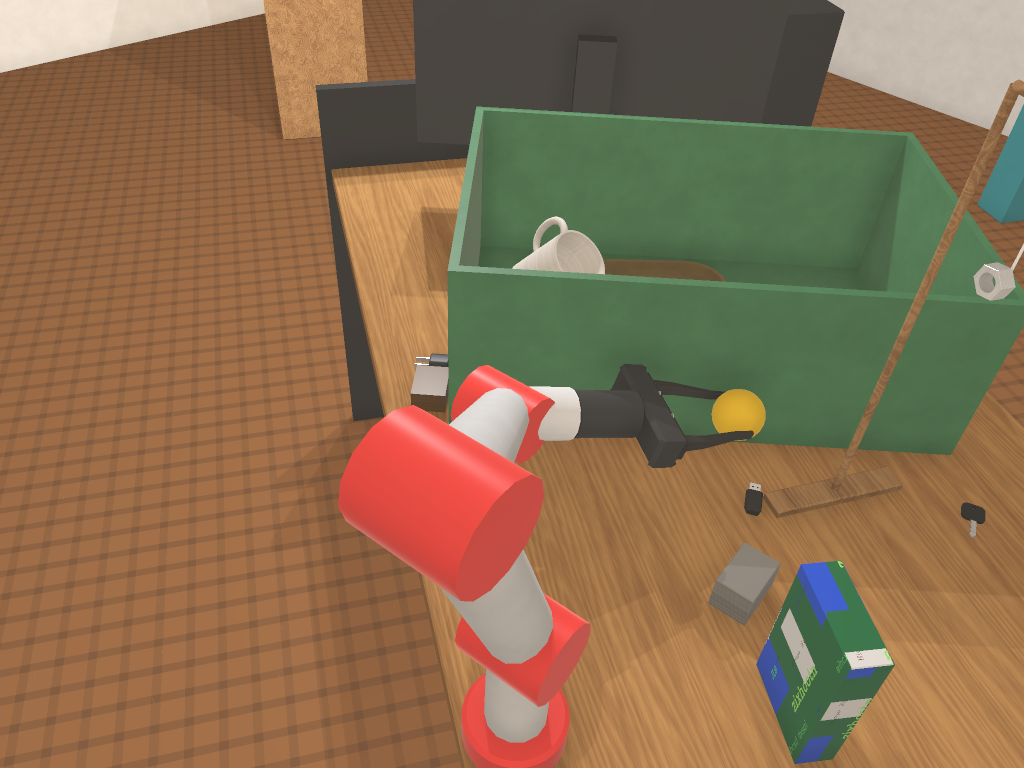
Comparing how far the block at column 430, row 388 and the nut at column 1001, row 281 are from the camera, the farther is the block.
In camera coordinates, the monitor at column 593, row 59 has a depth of 122 cm.
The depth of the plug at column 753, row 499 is 93 cm.
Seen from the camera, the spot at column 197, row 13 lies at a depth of 354 cm.
